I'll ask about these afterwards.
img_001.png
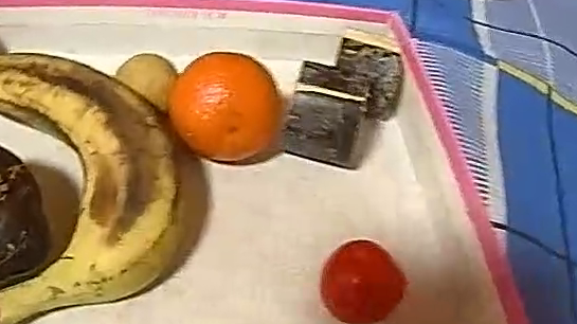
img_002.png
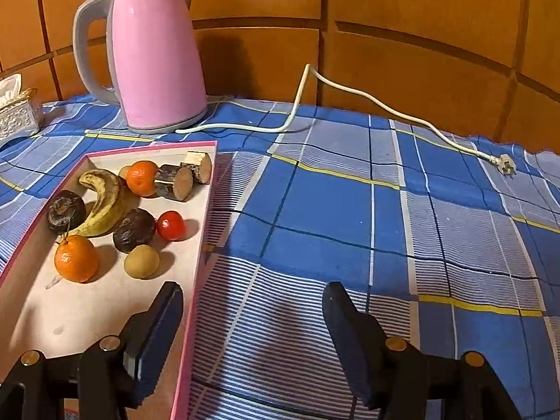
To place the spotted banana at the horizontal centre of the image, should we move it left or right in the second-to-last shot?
right
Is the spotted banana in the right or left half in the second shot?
left
